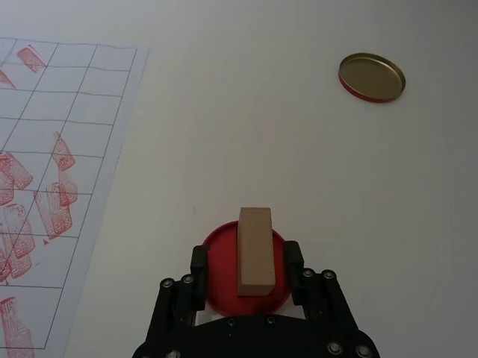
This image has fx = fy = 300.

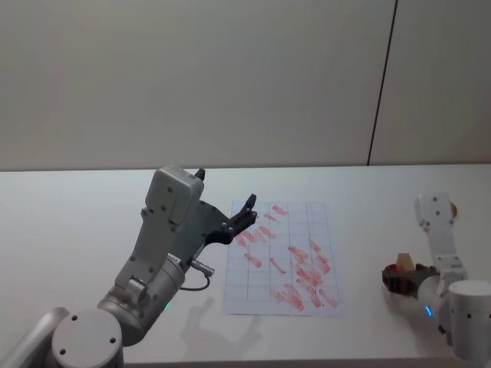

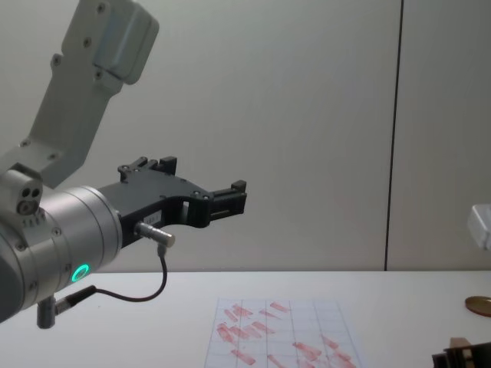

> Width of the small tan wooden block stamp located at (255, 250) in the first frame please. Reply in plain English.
2.0 cm, roughly.
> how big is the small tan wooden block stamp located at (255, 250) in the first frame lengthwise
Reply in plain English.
Estimated 5.0 cm.
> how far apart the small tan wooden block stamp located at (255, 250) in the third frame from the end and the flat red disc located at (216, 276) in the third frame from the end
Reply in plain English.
About 3.4 cm, straight-line.
